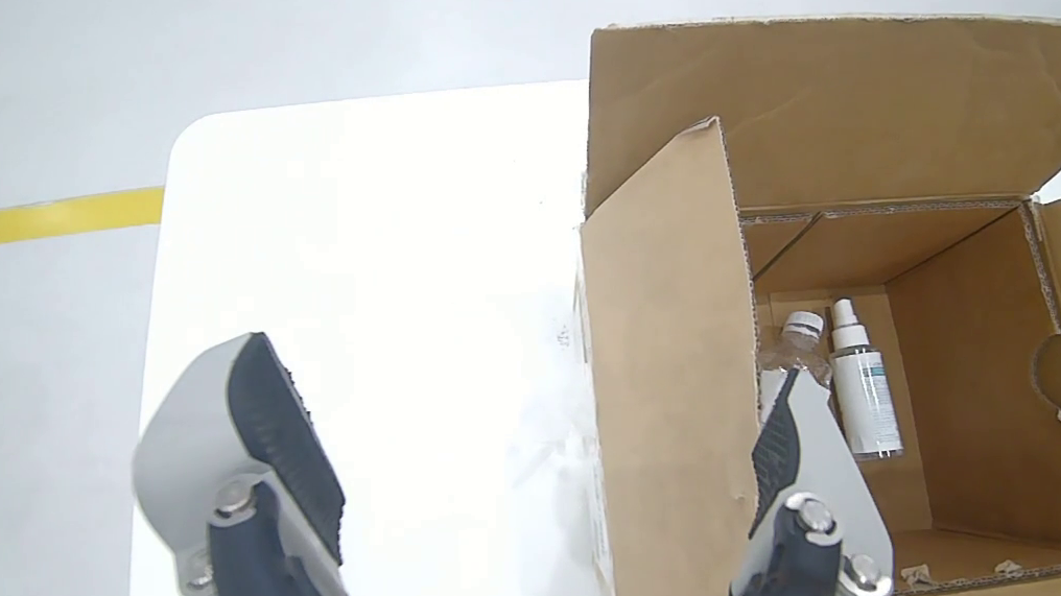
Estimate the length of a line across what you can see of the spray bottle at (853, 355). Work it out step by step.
Real size ≈ 13.7 cm
Edge pixels: (840, 300), (879, 458)
Apparent size = √((879 - 840)² + (458 - 300)²) = 163 px
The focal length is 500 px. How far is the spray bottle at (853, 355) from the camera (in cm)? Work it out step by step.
Distance = focal length · real size / apparent size = 500 · 13.7 / 163 = 42.0 cm
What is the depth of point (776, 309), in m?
0.459
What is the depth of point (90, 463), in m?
1.052
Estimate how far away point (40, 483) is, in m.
1.038
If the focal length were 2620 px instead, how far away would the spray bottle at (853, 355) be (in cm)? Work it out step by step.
Distance = focal length · real size / apparent size = 2620 · 13.7 / 163 = 220.2 cm
